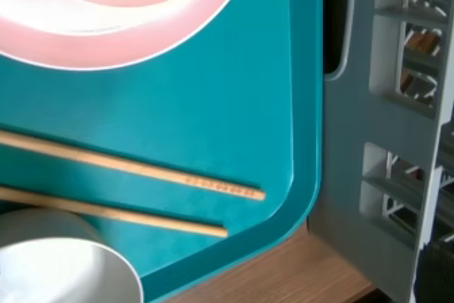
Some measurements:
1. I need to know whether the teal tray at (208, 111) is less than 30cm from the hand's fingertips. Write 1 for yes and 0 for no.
1
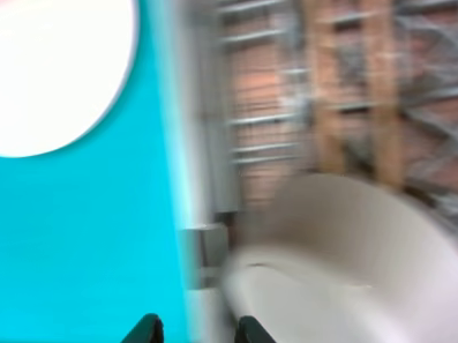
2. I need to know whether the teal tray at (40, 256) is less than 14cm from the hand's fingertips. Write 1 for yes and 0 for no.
0
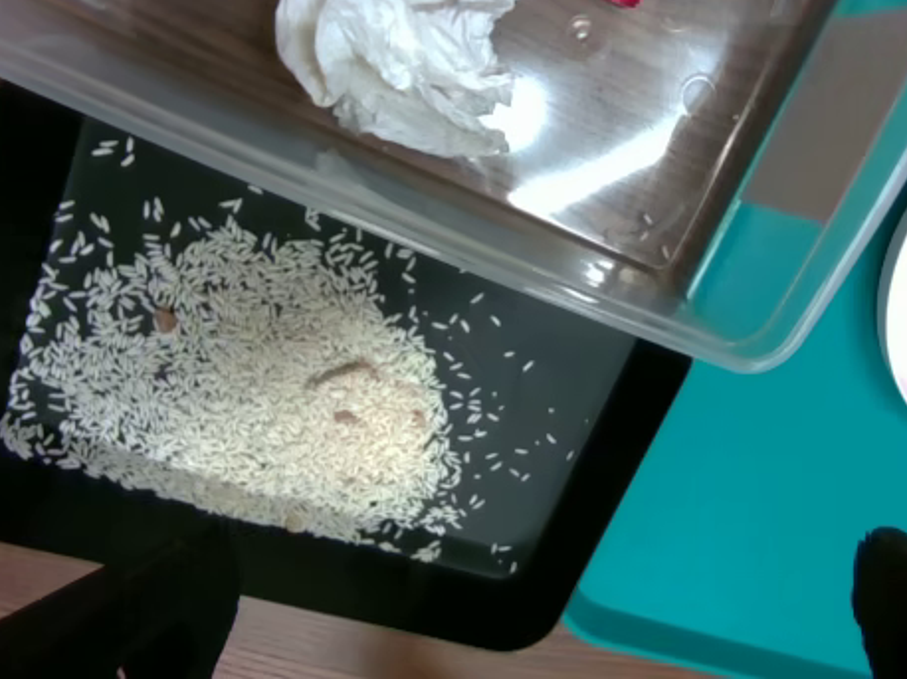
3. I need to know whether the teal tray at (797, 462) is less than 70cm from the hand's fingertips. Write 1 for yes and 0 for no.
1
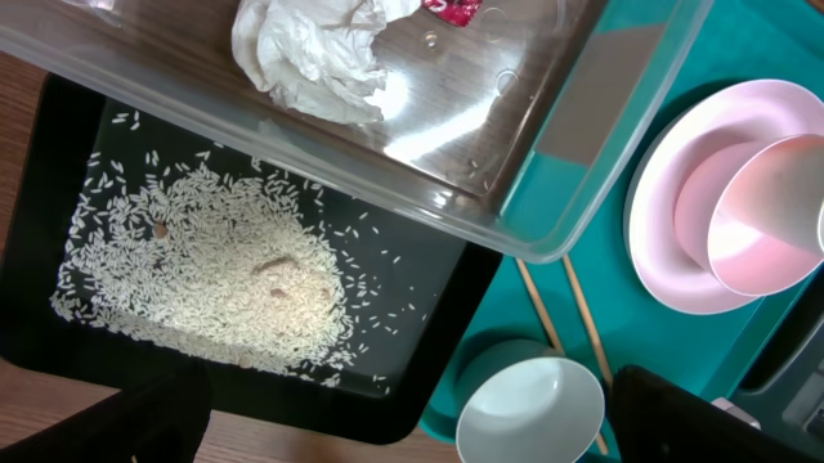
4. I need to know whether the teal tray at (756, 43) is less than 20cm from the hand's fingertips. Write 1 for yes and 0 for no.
0
